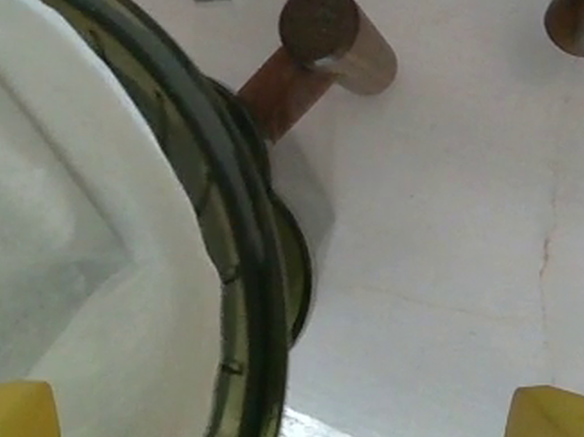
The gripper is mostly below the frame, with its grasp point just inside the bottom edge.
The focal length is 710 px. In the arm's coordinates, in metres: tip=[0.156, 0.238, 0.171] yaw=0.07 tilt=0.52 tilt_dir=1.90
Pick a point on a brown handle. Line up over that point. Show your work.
Brown handle: at (334, 43)
Spot straight below the gripper: (345, 277)
Offset right in the picture ≈ 0.002 m
Offset up in the picture ≈ 0.064 m
Picture right, in the arm's axes = (cos(yaw), sin(yaw)) = (cos(0.07), sin(0.07)) = (0.998, 0.070)
Picture up, in the arm's axes = (-sin(yaw), cos(yaw)) = (-0.070, 0.998)
Move = offset right × picture right + offset up × picture up = 0.002 × (0.998, 0.070) + 0.064 × (-0.070, 0.998) = (-0.002, 0.064) m
Goal = tip + move = (0.156, 0.238) + (-0.002, 0.064) = (0.154, 0.302) m
Distance to move = √((-0.002)² + 0.064²) = 0.064 m
Lined up already (within 0.02 m)? 0.064 ≥ 0.02, so no
